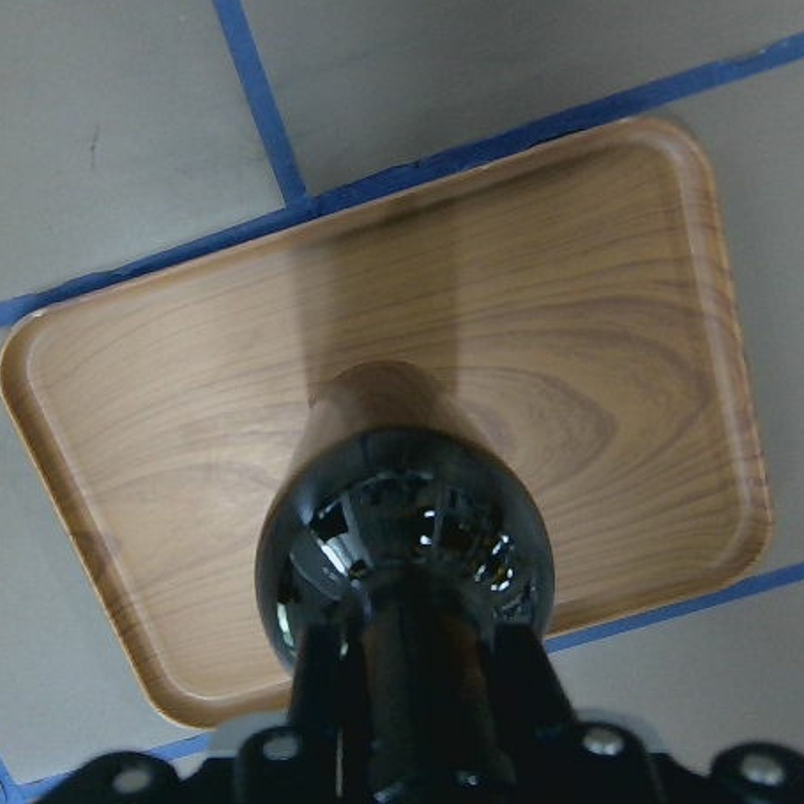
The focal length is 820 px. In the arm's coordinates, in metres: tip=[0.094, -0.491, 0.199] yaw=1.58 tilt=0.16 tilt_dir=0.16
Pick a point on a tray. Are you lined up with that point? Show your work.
Tray: at (550, 278)
Spot straight below the gripper: (371, 384)
Gap right in the picture ≈ 0.075 m
Gap up in the picture ≈ 0.046 m
Picture right, in the arm's axes = (cos(yaw), sin(yaw)) = (cos(1.58), sin(1.58)) = (-0.009, 1.000)
Picture up, in the arm's axes = (-sin(yaw), cos(yaw)) = (-1.000, -0.009)
Move = gap right * picture right + gap up * picture up = 0.075 * (-0.009, 1.000) + 0.046 * (-1.000, -0.009) = (-0.047, 0.075) m
Goal = tip + move = (0.094, -0.491) + (-0.047, 0.075) = (0.047, -0.416) m
Distance to move = sqrt((-0.047)^2 + 0.075^2) = 0.089 m
Lined up (within 0.02 m)? 0.089 >= 0.02, so no
